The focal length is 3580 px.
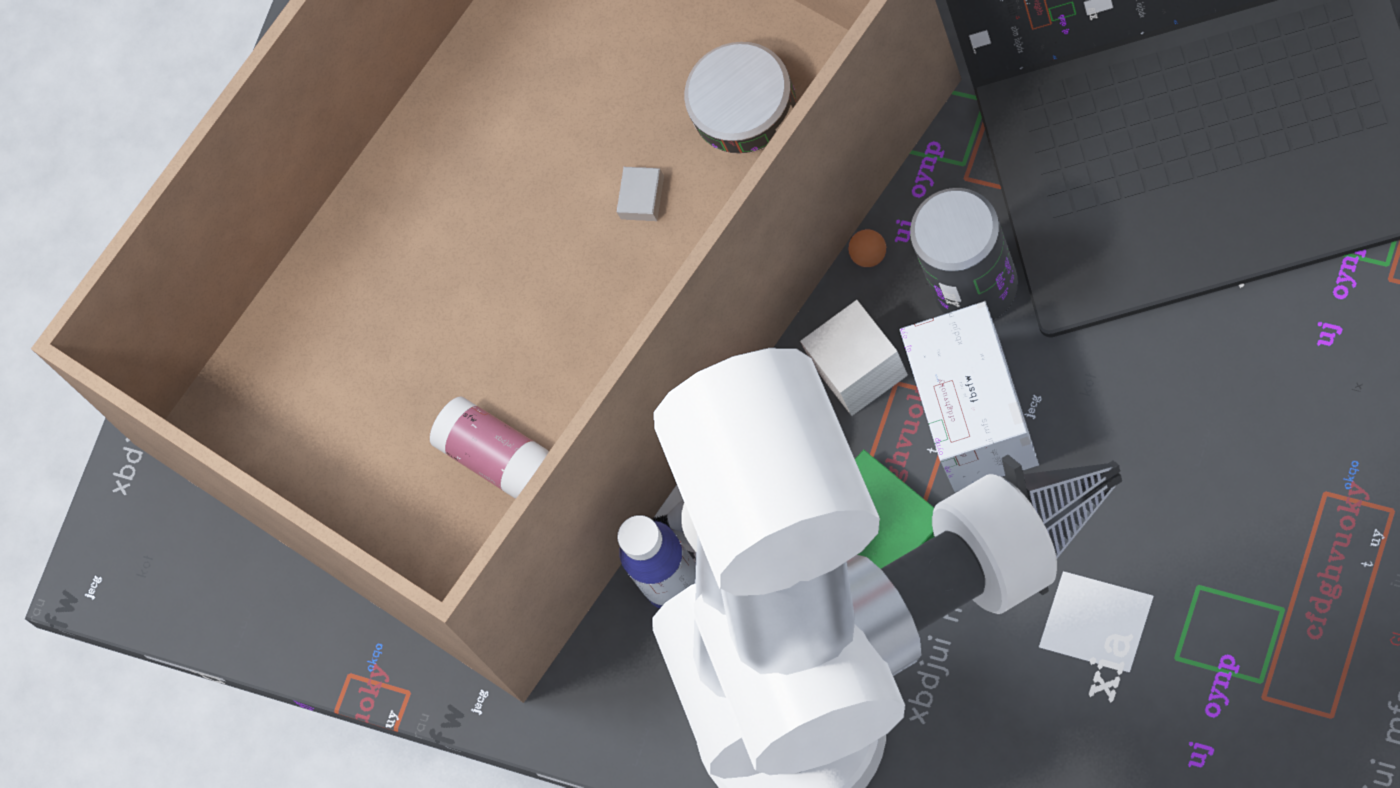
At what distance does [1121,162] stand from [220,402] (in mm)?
739

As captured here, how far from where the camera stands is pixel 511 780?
11.790 ft

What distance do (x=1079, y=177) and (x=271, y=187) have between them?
2.076ft

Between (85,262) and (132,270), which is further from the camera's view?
(85,262)

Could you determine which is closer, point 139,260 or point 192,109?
point 139,260

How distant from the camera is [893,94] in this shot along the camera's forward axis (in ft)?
8.92

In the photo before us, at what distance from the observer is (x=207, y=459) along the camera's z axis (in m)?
2.60

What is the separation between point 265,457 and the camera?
9.295ft

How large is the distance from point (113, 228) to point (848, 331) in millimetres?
1416

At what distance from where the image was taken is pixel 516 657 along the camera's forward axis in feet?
8.74

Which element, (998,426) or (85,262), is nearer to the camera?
(998,426)

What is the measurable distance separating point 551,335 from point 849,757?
43.4 centimetres

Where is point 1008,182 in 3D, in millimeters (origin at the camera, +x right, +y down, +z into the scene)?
(239, -164, 2771)

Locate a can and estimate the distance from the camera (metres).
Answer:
(964,252), 2.639 metres

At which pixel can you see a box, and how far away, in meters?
(968,395), 2.648 meters

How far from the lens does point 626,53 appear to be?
2.89 meters

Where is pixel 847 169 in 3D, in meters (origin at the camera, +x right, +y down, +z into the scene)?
(0.112, -0.171, 2.718)

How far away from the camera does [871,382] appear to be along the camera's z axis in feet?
8.91

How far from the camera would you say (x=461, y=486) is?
2.79m
